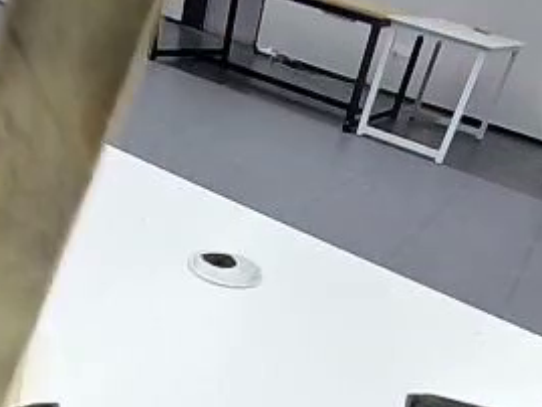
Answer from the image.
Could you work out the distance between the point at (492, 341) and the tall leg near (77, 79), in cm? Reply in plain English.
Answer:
Somewhere around 39.9 cm.
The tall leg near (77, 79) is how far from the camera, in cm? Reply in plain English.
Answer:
The camera is 10.6 cm from the tall leg near (77, 79).
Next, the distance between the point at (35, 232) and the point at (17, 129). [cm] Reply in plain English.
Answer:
The distance is about 1.9 cm.
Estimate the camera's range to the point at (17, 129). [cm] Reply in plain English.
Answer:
Maybe 10.8 cm.
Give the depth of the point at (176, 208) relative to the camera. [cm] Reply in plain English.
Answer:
Close to 52.2 cm.
